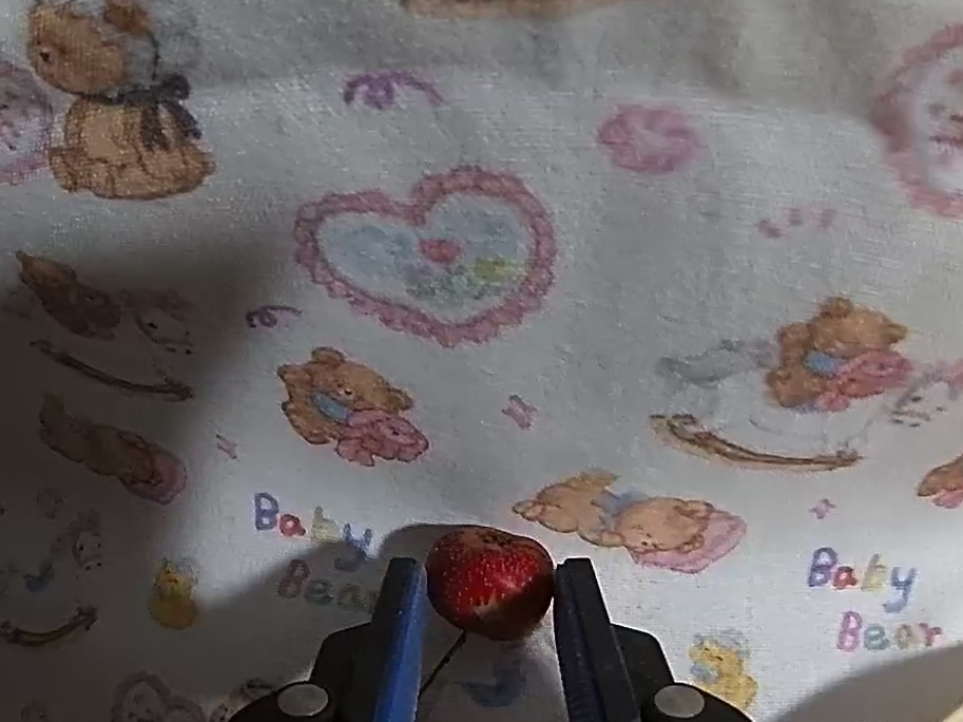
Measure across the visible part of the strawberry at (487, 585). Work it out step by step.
Real size ≈ 2.1 cm
Edges: (476, 633), (501, 531)
Size in pixels = sqrt((501 - 476)^2 + (633 - 531)^2) = 105 px
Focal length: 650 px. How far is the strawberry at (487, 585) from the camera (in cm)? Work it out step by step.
Depth = focal length * real size / size in pixels = 650 * 2.1 / 105 = 13.0 cm
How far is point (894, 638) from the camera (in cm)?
12.5
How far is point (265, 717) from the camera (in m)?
0.071
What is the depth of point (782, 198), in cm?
6.7
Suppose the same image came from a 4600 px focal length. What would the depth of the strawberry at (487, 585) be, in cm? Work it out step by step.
Depth = focal length * real size / size in pixels = 4600 * 2.1 / 105 = 92.0 cm
